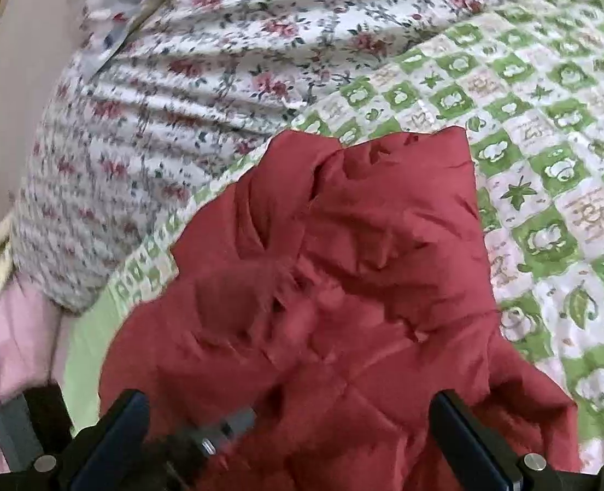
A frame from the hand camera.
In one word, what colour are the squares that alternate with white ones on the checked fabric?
Green
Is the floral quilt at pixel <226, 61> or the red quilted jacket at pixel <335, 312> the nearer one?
red quilted jacket
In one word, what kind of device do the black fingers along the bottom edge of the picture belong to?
Gripper
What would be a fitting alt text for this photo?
A gripper reaches over a crumpled red garment lying on a patterned bed.
